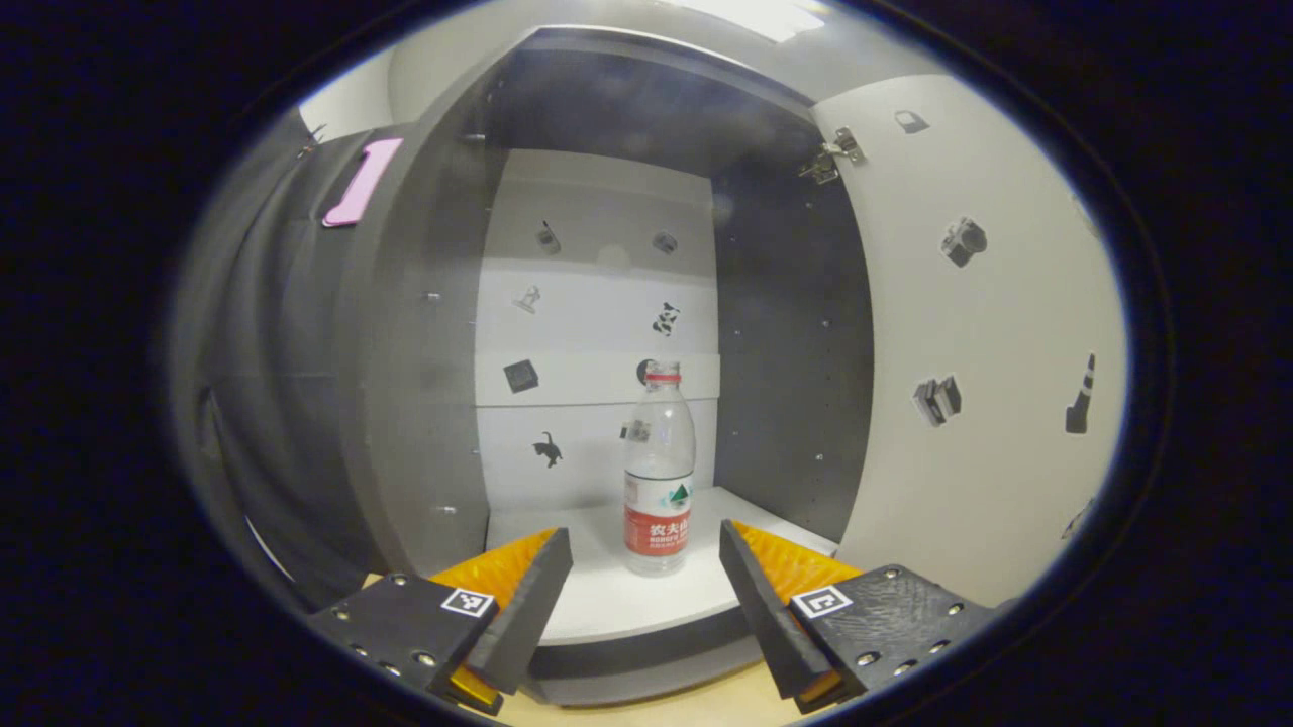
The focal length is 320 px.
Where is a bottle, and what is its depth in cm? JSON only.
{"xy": [662, 430], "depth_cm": 26.0}
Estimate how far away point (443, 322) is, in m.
0.218
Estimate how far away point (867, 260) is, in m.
0.245
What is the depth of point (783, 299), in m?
0.372
